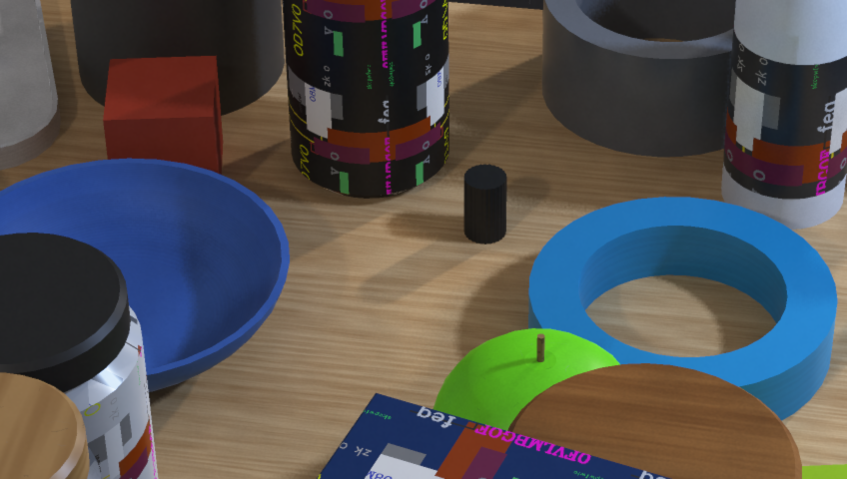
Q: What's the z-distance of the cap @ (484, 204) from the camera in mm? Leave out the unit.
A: 924
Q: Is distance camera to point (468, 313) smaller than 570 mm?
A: No
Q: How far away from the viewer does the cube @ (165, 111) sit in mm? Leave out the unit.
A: 936
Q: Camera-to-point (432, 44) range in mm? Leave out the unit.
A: 924
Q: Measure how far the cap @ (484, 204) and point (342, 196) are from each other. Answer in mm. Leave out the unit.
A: 68
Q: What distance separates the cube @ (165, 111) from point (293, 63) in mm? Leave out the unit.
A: 53
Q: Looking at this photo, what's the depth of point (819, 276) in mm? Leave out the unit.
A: 879
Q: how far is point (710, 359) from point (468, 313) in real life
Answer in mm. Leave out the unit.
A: 104
